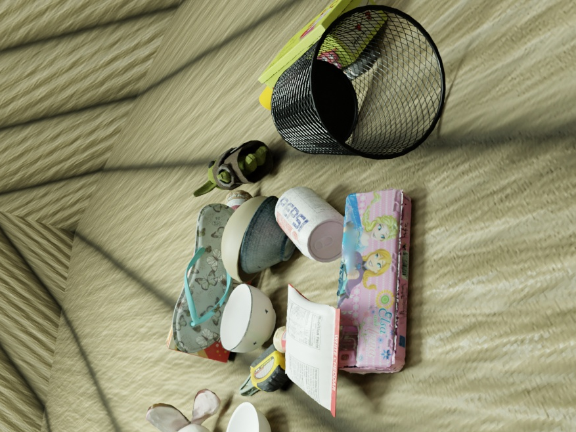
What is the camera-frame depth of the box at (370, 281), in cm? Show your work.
Opposite edges: (377, 191), (369, 372)
True size across the view: about 22.2 cm
Size in pixels = sqrt((377 - 369)^2 + (372 - 191)^2) = 181 px
Focal length: about 600 px
Depth = focal length * true size / size in pixels = 600 * 22.2 / 181 = 73.6 cm
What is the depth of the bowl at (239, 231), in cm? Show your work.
Opposite edges: (250, 198), (237, 282)
True size across the view: about 14.4 cm
Size in pixels = sqrt((250 - 237)^2 + (282 - 198)^2) = 85 px
Depth = focal length * true size / size in pixels = 600 * 14.4 / 85 = 101.6 cm
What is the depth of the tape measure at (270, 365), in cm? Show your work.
Opposite edges: (270, 346), (270, 392)
True size across the view: about 7.0 cm
Size in pixels = 392 - 346 = 46 px
Depth = focal length * true size / size in pixels = 600 * 7.0 / 46 = 91.3 cm
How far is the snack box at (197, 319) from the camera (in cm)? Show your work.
Opposite edges: (205, 248), (179, 352)
True size across the view: about 19.7 cm
Size in pixels = sqrt((205 - 179)^2 + (352 - 248)^2) = 107 px
Depth = focal length * true size / size in pixels = 600 * 19.7 / 107 = 110.5 cm
